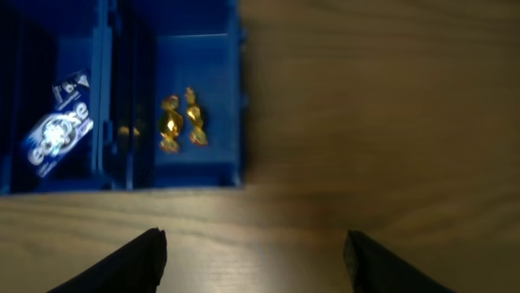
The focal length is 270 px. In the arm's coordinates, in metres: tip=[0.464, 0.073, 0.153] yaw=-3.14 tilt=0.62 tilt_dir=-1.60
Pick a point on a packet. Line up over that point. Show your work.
Packet: at (57, 127)
Where the gripper would land: (256, 200)
Error right in the picture ≈ -0.166 m
Error up in the picture ≈ 0.058 m
Picture right, in the arm's axes = (cos(yaw), sin(yaw)) = (cos(-3.14), sin(-3.14)) = (-1.000, -0.002)
Picture up, in the arm's axes = (-sin(yaw), cos(yaw)) = (0.002, -1.000)
Move = error right × picture right + error up × picture up = -0.166 × (-1.000, -0.002) + 0.058 × (0.002, -1.000) = (0.166, -0.058) m
New position = tip + move = (0.464, 0.073) + (0.166, -0.058) = (0.630, 0.015) m
Length of the move = √(0.166² + (-0.058)²) = 0.176 m
Lined up before moving (within 0.02 m)? 0.176 ≥ 0.02, so no
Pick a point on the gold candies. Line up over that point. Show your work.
Gold candies: at (180, 120)
Where the gripper would land: (256, 200)
Error right in the picture ≈ -0.078 m
Error up in the picture ≈ 0.077 m
Picture right, in the arm's axes = (cos(yaw), sin(yaw)) = (cos(-3.14), sin(-3.14)) = (-1.000, -0.002)
Picture up, in the arm's axes = (-sin(yaw), cos(yaw)) = (0.002, -1.000)
Move = error right × picture right + error up × picture up = -0.078 × (-1.000, -0.002) + 0.077 × (0.002, -1.000) = (0.078, -0.077) m
New position = tip + move = (0.464, 0.073) + (0.078, -0.077) = (0.542, -0.004) m
Length of the move = √(0.078² + (-0.077)²) = 0.110 m
Lined up before moving (within 0.02 m)? 0.110 ≥ 0.02, so no
